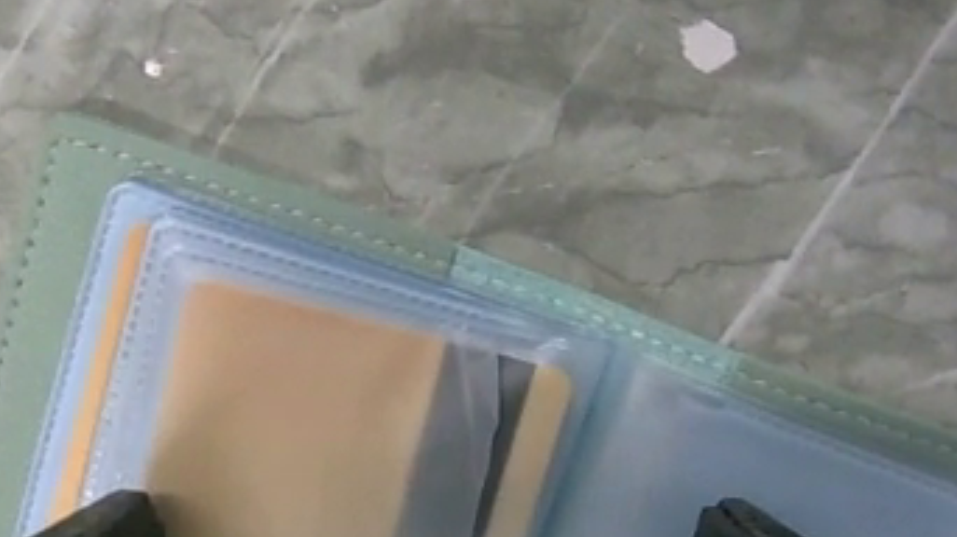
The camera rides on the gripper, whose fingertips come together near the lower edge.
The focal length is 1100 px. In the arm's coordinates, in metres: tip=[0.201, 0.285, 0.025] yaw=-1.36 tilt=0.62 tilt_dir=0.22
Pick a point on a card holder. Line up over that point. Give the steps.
Card holder: pixel (437, 465)
Spot straight below the gripper: (449, 476)
Gap right in the picture ≈ -0.002 m
Gap up in the picture ≈ 0.002 m
Picture right, in the arm's axes = (cos(yaw), sin(yaw)) = (cos(-1.36), sin(-1.36)) = (0.209, -0.978)
Picture up, in the arm's axes = (-sin(yaw), cos(yaw)) = (0.978, 0.209)
Move = gap right · picture right + gap up · picture up = -0.002 · (0.209, -0.978) + 0.002 · (0.978, 0.209) = (0.002, 0.002) m
Target = tip + move = (0.201, 0.285) + (0.002, 0.002) = (0.203, 0.287) m
Length of the move = √(0.002² + 0.002²) = 0.003 m
Lined up before moving (within 0.02 m)? 0.003 < 0.02, so yes
